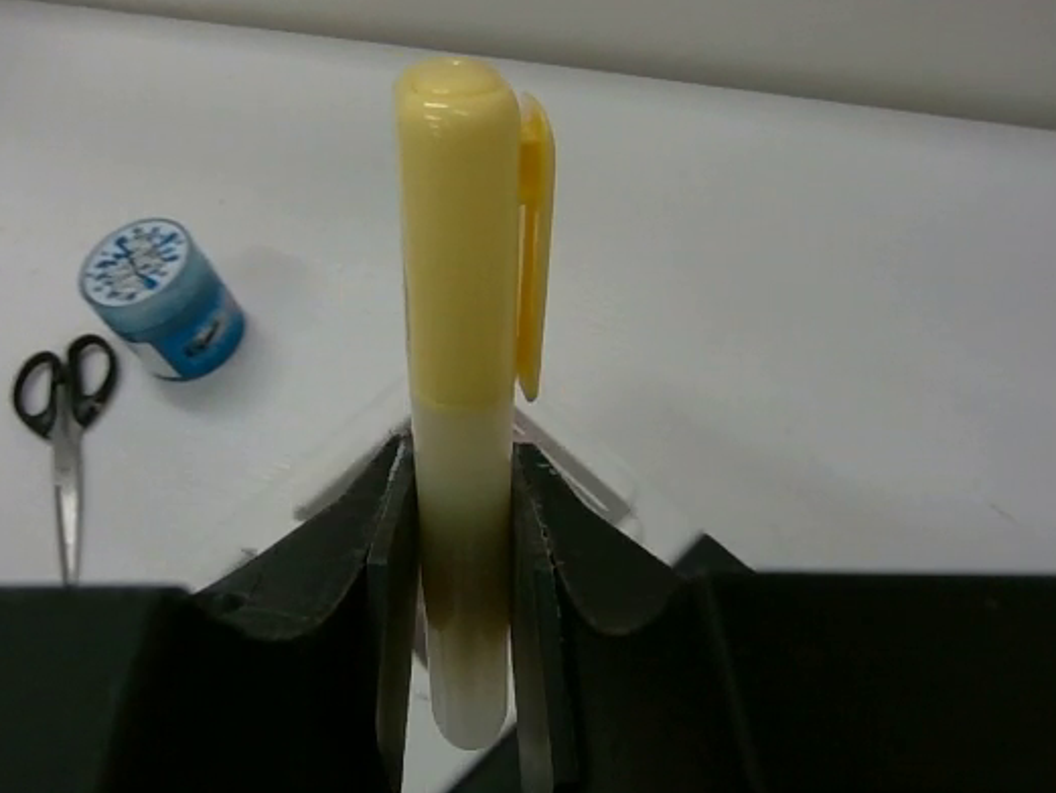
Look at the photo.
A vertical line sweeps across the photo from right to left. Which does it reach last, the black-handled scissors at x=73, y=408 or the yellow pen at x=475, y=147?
the black-handled scissors
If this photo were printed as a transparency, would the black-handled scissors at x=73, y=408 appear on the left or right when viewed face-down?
right
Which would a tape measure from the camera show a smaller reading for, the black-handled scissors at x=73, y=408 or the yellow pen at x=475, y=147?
the yellow pen
